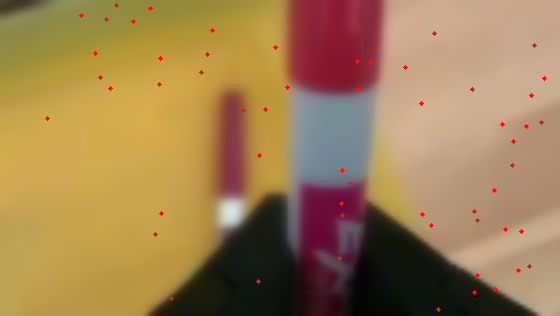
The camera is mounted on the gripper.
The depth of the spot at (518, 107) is 28.4 centimeters.
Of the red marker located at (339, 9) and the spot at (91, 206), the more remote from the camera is the spot at (91, 206).
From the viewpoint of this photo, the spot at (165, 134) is 24.3 centimeters away.
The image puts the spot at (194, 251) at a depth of 24.0 centimeters.
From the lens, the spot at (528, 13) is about 29.3 centimeters away.
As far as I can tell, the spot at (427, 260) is 7.8 centimeters from the camera.
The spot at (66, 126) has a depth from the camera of 23.2 centimeters.
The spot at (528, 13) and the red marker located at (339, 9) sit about 26.1 centimeters from each other.
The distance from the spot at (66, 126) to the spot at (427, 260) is 19.0 centimeters.
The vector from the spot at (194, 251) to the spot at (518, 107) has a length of 17.0 centimeters.
